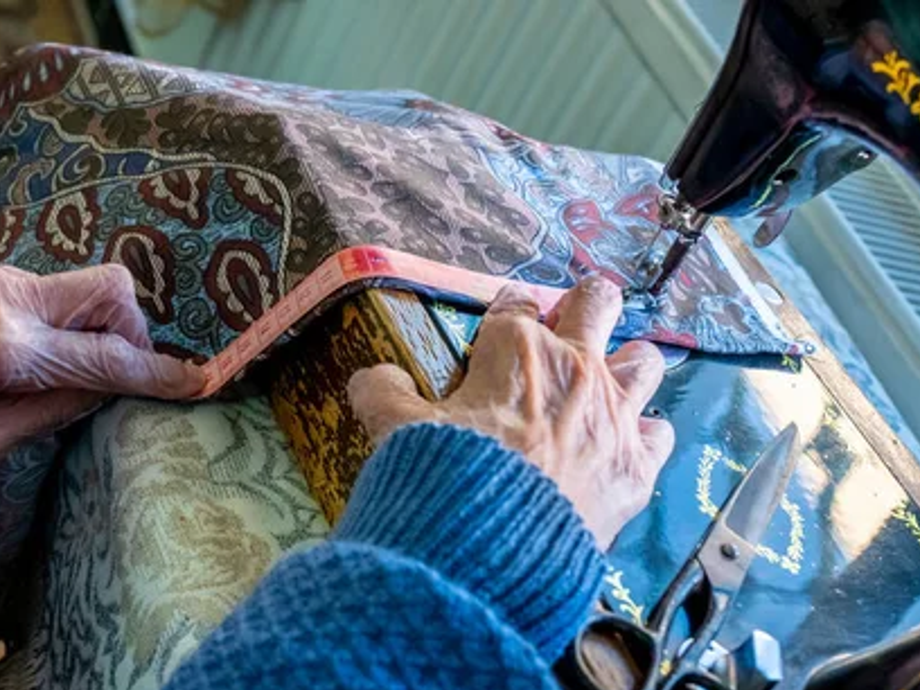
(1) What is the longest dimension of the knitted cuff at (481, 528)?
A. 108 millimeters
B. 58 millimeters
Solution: A
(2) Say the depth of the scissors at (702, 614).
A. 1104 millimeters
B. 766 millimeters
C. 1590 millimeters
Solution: B
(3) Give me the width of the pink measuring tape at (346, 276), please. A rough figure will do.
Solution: 18 millimeters.
